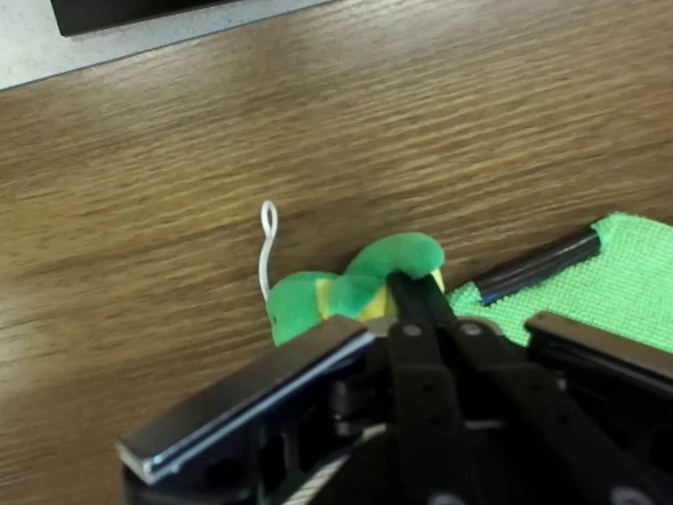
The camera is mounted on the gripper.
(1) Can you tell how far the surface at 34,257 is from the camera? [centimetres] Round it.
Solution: 19
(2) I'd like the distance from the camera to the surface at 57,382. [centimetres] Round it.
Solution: 20
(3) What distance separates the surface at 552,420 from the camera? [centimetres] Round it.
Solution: 9
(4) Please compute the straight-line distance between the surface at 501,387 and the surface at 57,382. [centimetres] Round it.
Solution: 18
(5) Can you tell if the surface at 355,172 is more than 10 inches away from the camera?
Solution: No
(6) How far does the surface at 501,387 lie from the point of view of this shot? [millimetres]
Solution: 99
